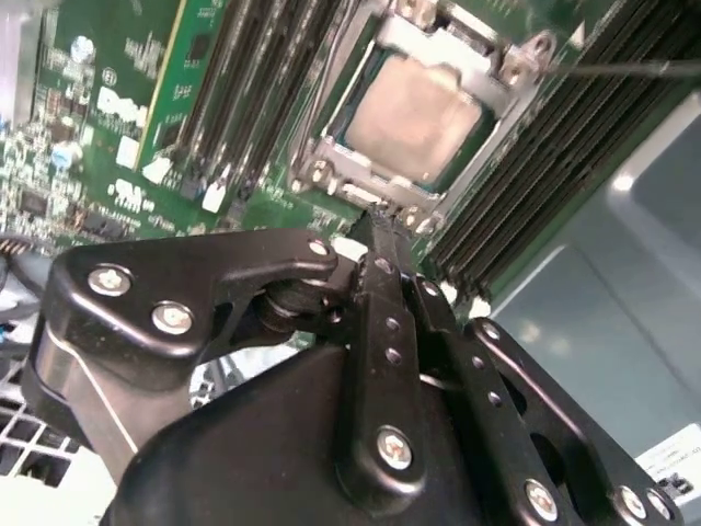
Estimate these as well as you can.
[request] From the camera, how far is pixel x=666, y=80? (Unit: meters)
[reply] Depth: 0.166 m.
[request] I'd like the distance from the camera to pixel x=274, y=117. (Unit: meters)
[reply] Depth: 0.172 m.
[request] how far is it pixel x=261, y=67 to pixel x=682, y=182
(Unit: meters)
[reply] 0.165 m or so.
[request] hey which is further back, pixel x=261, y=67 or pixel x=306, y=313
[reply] Probably pixel x=261, y=67.
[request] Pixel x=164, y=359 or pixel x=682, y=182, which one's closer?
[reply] Pixel x=164, y=359 is closest.
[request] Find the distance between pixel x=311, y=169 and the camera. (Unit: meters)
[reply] Estimated at 0.182 m.
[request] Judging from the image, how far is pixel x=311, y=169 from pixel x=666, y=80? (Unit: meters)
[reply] Just about 0.143 m.
